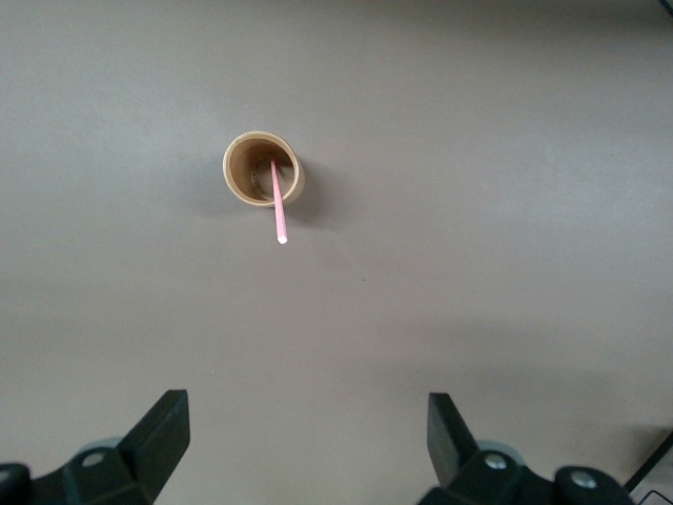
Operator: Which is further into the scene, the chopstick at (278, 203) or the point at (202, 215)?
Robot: The point at (202, 215)
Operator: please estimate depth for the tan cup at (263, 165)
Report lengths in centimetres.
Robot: 54.2 cm
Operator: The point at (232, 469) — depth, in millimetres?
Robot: 606 mm
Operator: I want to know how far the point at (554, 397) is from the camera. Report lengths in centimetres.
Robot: 60.2 cm
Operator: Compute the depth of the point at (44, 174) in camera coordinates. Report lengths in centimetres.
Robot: 55.4 cm
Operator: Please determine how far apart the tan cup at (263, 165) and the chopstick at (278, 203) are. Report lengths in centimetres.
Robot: 14.4 cm
